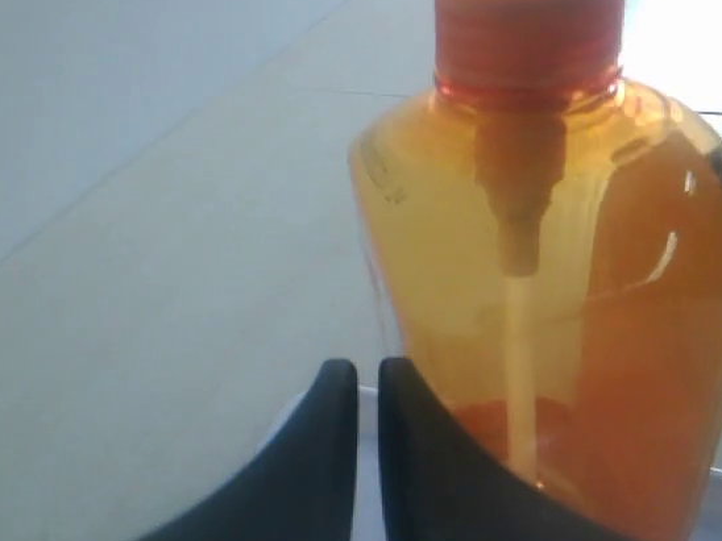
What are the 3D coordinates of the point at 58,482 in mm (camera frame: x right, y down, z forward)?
(-155, 108, 340)

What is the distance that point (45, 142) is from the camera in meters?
0.529

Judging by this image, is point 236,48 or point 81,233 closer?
point 81,233

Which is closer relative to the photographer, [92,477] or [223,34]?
[92,477]

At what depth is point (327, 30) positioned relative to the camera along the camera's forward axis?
82.2 cm

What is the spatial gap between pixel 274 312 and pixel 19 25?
298mm

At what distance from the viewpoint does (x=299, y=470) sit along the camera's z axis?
3.39 inches

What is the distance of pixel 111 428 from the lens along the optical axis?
362 millimetres

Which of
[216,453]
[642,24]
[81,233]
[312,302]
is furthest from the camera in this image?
[642,24]

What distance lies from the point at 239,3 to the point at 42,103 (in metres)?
0.274

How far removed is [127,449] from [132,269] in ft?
0.543

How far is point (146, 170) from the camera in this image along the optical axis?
59.6 centimetres

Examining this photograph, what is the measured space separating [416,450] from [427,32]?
29.41 inches

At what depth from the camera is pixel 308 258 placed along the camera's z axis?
45.6 cm

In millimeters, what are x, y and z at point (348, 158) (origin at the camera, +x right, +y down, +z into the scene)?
(-11, -96, 550)

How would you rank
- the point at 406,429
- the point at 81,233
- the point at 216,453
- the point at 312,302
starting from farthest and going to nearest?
the point at 81,233 → the point at 312,302 → the point at 216,453 → the point at 406,429

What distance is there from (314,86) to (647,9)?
37.9 cm

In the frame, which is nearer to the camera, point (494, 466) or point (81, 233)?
point (494, 466)

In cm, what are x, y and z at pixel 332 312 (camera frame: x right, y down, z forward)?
(-1.8, 2.7, 40.8)

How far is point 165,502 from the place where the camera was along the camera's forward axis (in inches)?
12.63

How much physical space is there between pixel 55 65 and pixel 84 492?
35.1 centimetres

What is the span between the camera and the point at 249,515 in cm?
7.4

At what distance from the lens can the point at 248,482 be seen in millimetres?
83
